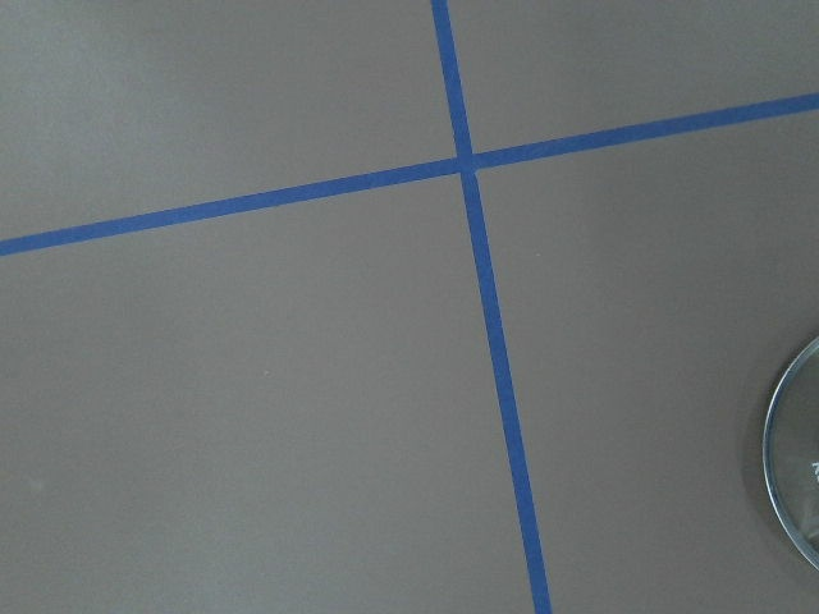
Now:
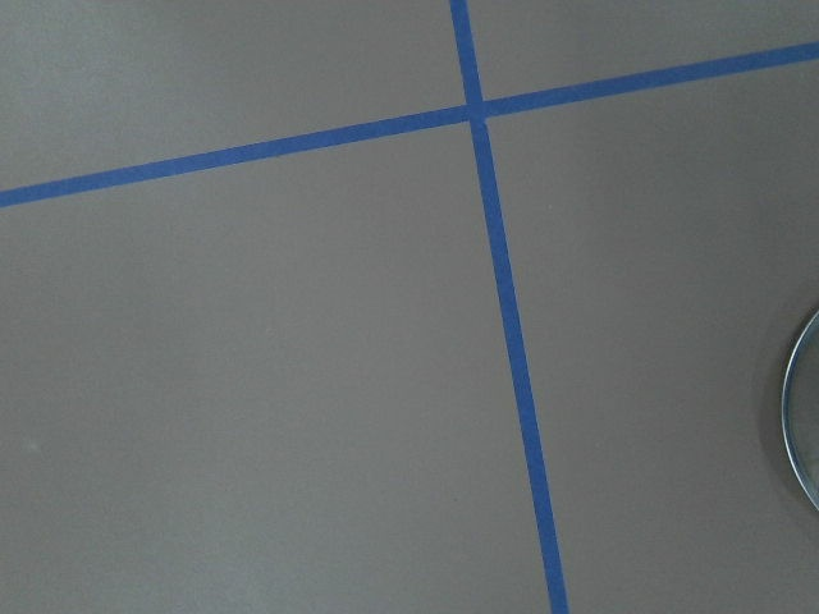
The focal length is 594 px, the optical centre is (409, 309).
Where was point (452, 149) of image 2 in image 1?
[443, 199]
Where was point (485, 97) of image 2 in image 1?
[476, 151]
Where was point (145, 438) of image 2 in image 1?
[146, 477]
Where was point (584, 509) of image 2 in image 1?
[572, 549]
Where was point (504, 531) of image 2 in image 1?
[495, 570]
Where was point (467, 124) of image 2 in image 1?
[458, 175]
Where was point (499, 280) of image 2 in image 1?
[489, 326]
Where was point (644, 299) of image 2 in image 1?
[629, 345]
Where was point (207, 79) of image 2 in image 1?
[209, 133]
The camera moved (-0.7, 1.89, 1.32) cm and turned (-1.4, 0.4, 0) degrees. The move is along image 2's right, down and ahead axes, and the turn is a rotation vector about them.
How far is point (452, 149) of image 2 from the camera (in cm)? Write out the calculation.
In image 1: (443, 199)
Lens distortion: small
Corrected for the turn = (443, 199) rotated by (1.4, -0.4, 0) degrees = (439, 184)
Disparity in y = 184 - 149 = 35 px
Pixels from centre = 184 - 309 = -125 px
Depth = (focal length * move down - pixels from centre * move ahead) / disparity = (594 * 1.89 - (-125) * 1.32) / 35 = (1122.66 - (-165)) / 35 = 1287.66 / 35 = 36.8 cm
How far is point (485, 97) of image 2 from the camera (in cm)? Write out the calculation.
In image 1: (476, 151)
Lens distortion: small
Corrected for the turn = (476, 151) rotated by (1.4, -0.4, 0) degrees = (472, 135)
Disparity in y = 135 - 97 = 38 px
Pixels from centre = 135 - 309 = -174 px
Depth = (focal length * move down - pixels from centre * move ahead) / disparity = (594 * 1.89 - (-174) * 1.32) / 38 = (1122.66 - (-229.68)) / 38 = 1352.34 / 38 = 35.6 cm
